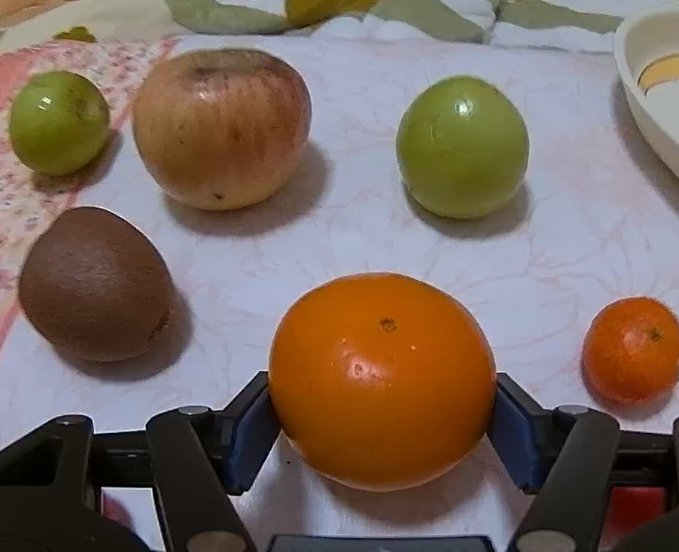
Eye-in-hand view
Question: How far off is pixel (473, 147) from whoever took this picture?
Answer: 19.6 centimeters

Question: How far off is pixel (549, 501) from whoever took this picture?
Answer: 6.7 centimeters

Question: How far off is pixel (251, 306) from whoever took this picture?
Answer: 20.7 centimeters

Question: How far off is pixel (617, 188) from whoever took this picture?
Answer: 23.1 centimeters

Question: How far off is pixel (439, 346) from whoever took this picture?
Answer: 11.7 centimeters

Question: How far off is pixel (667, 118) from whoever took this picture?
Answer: 25.3 centimeters

